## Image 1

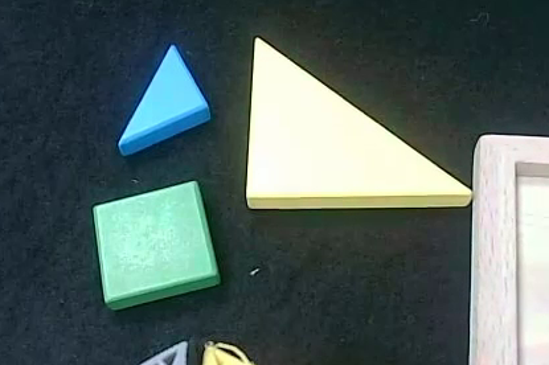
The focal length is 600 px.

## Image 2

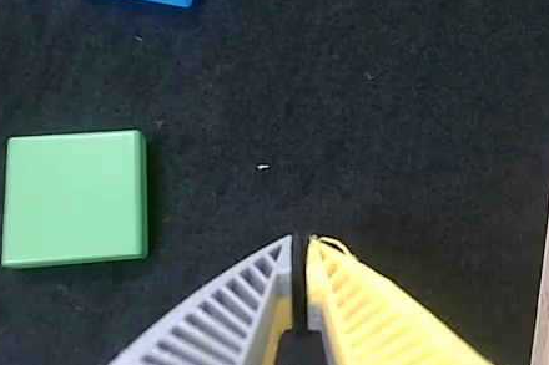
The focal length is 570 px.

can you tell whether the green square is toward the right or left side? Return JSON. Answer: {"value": "left"}
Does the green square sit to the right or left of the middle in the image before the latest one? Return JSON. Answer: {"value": "left"}
